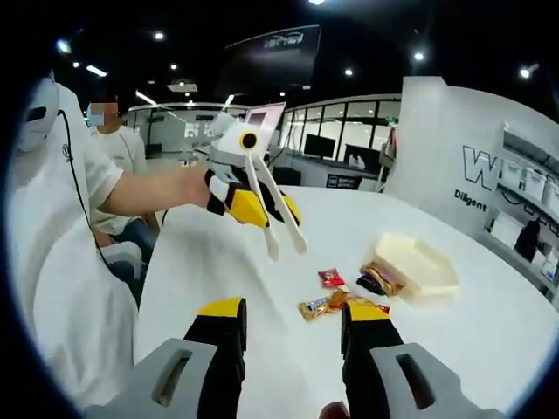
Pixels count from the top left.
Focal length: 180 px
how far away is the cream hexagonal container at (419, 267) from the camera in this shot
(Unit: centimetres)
The cream hexagonal container at (419, 267) sits about 31.5 centimetres away.

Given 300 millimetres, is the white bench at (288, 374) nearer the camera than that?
yes

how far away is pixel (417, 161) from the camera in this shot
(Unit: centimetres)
Roughly 204.2 centimetres from the viewpoint.

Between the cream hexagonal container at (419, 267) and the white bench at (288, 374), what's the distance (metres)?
Somewhere around 0.338 metres.

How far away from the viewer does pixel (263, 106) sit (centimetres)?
Somewhere near 81.5 centimetres.

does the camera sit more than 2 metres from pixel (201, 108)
yes

